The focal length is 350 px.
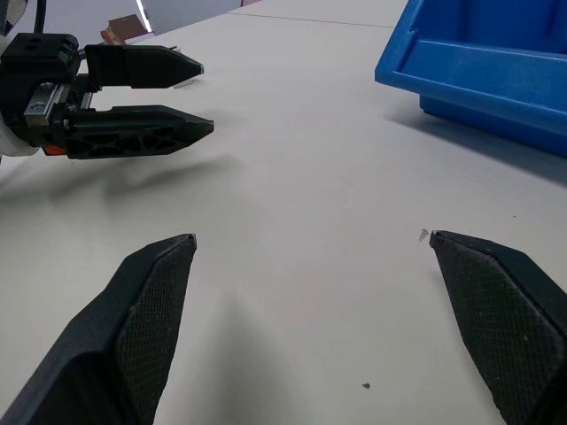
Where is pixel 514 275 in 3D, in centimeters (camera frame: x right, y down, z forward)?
(4.7, 1.3, 6.9)

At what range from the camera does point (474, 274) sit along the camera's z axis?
8.0cm

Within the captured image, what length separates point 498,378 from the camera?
0.070 metres

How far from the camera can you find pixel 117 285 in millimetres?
69

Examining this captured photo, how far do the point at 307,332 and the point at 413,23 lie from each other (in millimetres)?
174

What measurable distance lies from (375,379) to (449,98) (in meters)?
0.143

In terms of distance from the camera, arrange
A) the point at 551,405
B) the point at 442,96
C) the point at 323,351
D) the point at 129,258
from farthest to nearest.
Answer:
the point at 442,96 > the point at 323,351 > the point at 129,258 > the point at 551,405

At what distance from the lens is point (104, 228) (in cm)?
18.9

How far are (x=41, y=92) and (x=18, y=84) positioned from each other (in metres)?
0.012

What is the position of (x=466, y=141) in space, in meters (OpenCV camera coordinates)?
(0.106, -0.040, 0.194)

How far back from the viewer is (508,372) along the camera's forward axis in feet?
0.219

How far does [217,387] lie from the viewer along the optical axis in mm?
109

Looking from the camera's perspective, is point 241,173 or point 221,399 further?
point 241,173

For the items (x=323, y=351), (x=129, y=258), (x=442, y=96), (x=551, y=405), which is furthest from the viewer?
(x=442, y=96)

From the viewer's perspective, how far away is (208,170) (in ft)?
0.708

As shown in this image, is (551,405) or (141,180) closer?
(551,405)

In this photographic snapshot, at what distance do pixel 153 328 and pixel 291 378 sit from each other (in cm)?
5.6

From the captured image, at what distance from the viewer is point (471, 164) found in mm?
177

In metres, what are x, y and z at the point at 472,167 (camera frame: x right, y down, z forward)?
(0.098, -0.023, 0.174)

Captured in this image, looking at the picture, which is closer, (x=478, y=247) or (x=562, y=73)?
(x=478, y=247)

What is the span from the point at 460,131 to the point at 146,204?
0.188 meters

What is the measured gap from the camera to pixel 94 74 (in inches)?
8.94

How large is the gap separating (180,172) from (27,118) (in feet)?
0.272
